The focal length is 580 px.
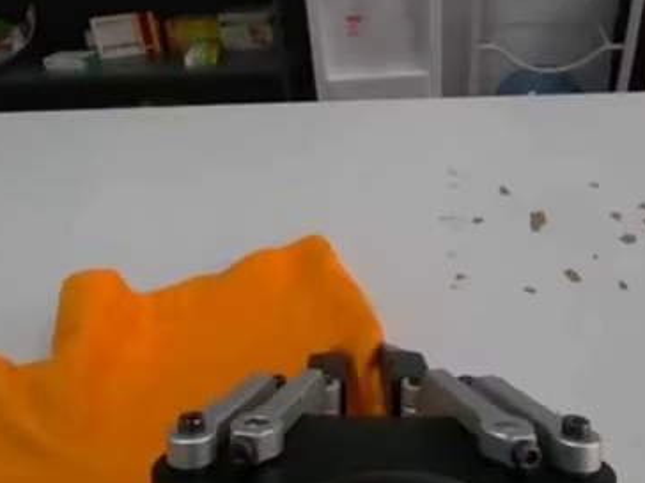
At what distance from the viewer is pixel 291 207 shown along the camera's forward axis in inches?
12.63

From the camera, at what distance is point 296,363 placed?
0.26 m

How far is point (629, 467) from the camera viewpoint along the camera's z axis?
18.2cm

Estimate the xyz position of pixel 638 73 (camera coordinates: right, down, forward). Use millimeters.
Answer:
(821, -436, 1464)

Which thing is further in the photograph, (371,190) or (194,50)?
(194,50)

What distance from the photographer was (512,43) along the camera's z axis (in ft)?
5.15

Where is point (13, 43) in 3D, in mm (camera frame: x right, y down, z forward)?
(-897, -576, 1679)

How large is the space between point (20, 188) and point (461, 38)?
4.505 ft

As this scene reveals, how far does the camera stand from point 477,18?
1.49 meters

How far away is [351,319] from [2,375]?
14.8 cm

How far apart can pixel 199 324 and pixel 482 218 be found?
14.8cm

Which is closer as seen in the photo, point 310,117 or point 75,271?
point 75,271

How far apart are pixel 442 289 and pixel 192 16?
1.58 meters

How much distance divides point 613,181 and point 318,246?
16.5 cm

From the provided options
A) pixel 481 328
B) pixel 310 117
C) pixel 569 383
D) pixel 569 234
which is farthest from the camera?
pixel 310 117

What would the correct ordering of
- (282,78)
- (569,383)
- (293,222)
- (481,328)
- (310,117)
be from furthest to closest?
(282,78) → (310,117) → (293,222) → (481,328) → (569,383)

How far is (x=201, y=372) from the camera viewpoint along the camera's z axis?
0.847 ft

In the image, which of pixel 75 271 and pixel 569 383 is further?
pixel 75 271

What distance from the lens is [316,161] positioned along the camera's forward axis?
357 mm

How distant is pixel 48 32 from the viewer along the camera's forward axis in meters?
1.75

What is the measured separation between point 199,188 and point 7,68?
1.64 metres

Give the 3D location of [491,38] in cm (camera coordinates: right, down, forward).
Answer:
(46.6, -56.0, 156.6)

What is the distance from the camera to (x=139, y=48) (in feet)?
5.42
